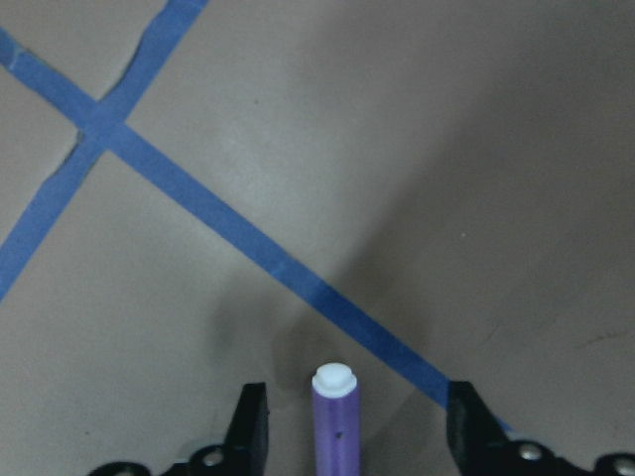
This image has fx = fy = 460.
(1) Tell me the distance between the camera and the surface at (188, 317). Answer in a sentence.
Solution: The camera sees the surface at (188, 317) at a depth of 159 millimeters.
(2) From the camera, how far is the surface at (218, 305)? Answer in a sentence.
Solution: The estimated depth of the surface at (218, 305) from the camera is 157 millimeters.
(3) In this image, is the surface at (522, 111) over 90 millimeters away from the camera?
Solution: yes
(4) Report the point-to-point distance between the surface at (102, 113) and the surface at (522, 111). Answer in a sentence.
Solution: The actual distance between the surface at (102, 113) and the surface at (522, 111) is close to 128 millimeters.
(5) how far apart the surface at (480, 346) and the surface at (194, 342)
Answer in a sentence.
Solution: The direct distance between the surface at (480, 346) and the surface at (194, 342) works out to 99 millimeters.
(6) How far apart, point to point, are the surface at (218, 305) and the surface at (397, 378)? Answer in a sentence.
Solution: The estimated distance from the surface at (397, 378) to the surface at (218, 305) is 67 millimeters.
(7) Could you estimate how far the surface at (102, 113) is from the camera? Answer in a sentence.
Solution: The surface at (102, 113) lies at roughly 142 millimeters from the camera.
